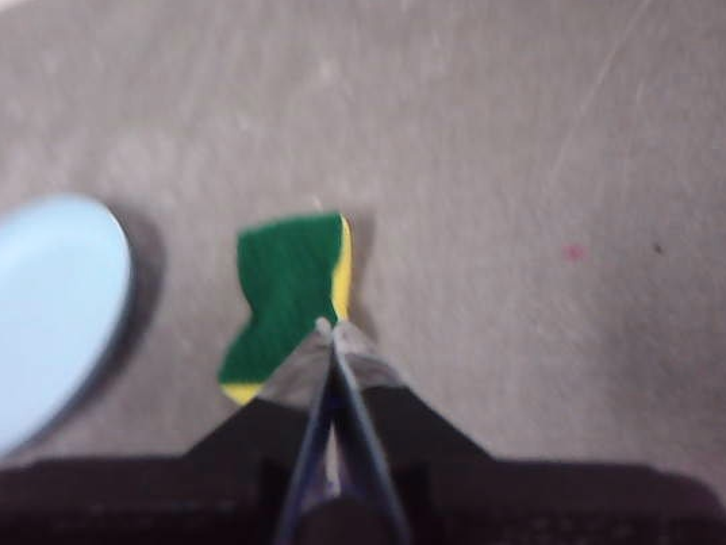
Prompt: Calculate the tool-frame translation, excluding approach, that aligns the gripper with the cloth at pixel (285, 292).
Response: 0.025 m left, then 0.080 m down

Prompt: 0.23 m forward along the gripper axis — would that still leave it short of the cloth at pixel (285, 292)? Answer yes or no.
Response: No

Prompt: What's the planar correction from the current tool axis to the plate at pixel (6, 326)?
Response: 0.235 m left, then 0.157 m down

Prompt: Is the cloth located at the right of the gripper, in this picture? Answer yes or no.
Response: No

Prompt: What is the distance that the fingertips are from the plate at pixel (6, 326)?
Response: Around 0.390 m

